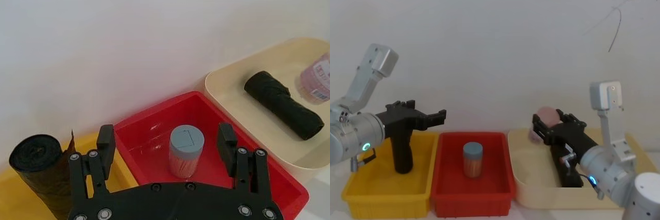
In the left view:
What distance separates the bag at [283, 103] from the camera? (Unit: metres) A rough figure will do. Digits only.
0.48
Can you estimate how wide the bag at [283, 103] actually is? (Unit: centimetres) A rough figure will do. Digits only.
5
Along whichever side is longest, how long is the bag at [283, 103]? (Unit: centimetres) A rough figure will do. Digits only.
17
